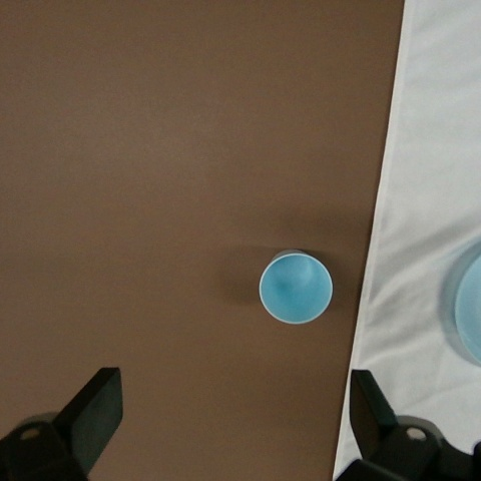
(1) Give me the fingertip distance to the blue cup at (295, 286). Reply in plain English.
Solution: Close to 32.4 centimetres.
